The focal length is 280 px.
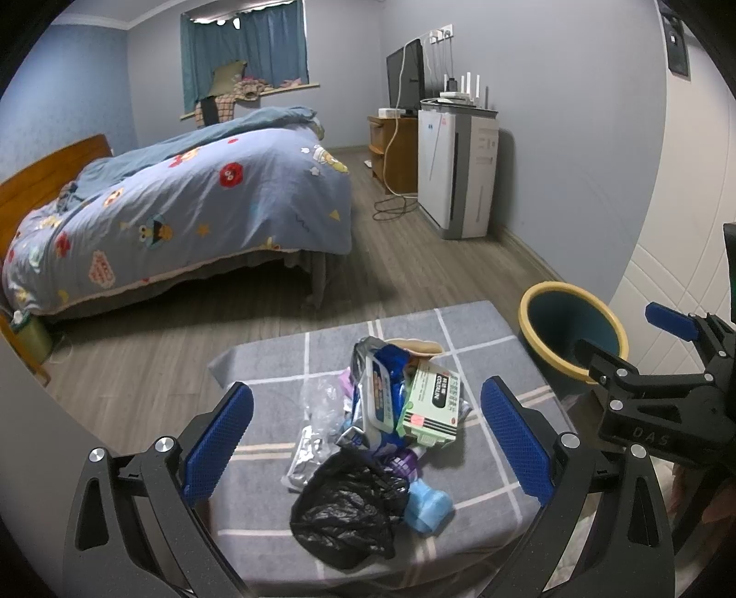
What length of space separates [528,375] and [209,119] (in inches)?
137.59

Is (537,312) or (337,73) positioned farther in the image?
(337,73)

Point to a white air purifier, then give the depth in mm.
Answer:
[456,169], 1014 mm

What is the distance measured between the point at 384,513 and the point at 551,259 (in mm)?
1016

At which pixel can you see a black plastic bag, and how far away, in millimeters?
[350,510], 232 millimeters

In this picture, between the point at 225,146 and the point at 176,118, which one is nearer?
the point at 225,146

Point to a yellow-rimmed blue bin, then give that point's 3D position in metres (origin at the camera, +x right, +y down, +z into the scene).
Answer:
[571, 331], at (0.490, 0.066, 0.557)

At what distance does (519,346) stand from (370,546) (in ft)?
1.302

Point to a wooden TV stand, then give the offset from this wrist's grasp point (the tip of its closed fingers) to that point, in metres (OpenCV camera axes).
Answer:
[391,152], offset (0.133, -0.940, 1.386)

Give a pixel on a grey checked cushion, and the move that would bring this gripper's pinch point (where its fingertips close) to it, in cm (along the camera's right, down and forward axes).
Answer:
(479, 350), offset (19.0, 4.5, 32.7)

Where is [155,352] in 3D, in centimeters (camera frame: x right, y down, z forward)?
(-74.4, 16.7, 76.9)

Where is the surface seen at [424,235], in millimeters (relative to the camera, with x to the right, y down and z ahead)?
(257, -314, 1260)

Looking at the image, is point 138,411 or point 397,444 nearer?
point 397,444

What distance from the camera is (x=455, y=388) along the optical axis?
0.378 meters

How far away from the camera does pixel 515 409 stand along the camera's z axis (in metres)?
0.088

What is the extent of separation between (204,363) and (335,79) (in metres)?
3.136

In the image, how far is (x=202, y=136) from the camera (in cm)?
79.0

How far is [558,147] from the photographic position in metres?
0.692

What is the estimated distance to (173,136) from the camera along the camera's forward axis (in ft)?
7.697

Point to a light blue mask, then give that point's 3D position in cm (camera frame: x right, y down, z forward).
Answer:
[427, 503], at (6.6, 22.4, 25.4)

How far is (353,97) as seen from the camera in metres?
2.567

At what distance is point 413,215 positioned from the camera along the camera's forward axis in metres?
1.439

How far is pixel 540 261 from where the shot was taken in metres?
0.951
